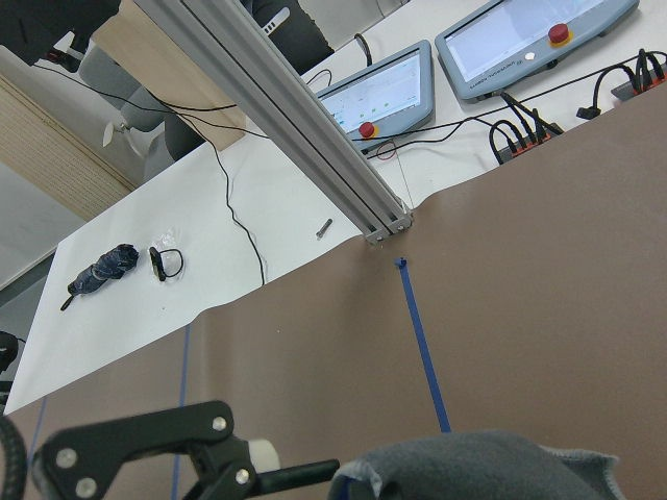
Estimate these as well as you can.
more distant: the spot at (397, 213) or the spot at (215, 230) ... the spot at (215, 230)
more distant: the spot at (627, 380) or the spot at (487, 185) ... the spot at (487, 185)
more distant: the spot at (181, 142) or the spot at (177, 224) ... the spot at (181, 142)
distance camera to the spot at (58, 426) ... 897 mm
distance between the spot at (58, 426) and the spot at (215, 230) ... 496 mm
